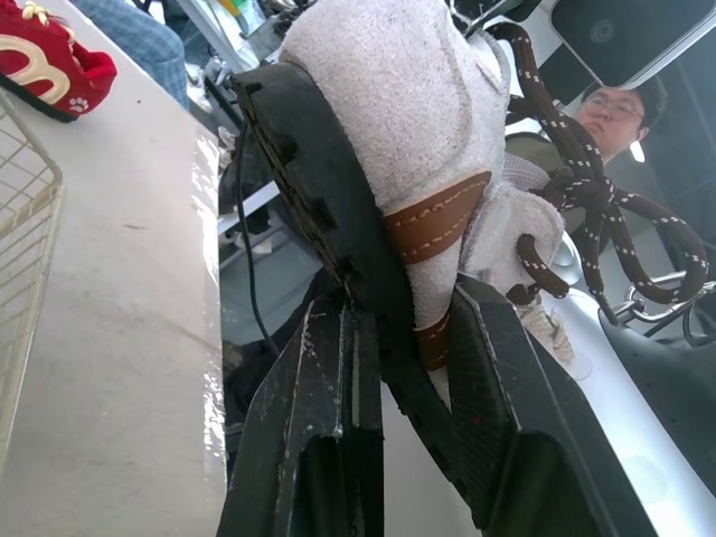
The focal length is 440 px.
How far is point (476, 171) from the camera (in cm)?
8.2
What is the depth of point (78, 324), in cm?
30.2
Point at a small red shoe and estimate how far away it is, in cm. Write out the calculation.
Location: (48, 69)
Edge pixels: (21, 98), (68, 25)
Apparent size = sqrt((68 - 21)**2 + (98 - 25)**2) = 87 px
Actual size ~ 7.4 cm
Distance from the camera = focal length * actual size / apparent size = 440 * 7.4 / 87 = 37.4 cm
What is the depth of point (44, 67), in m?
0.369
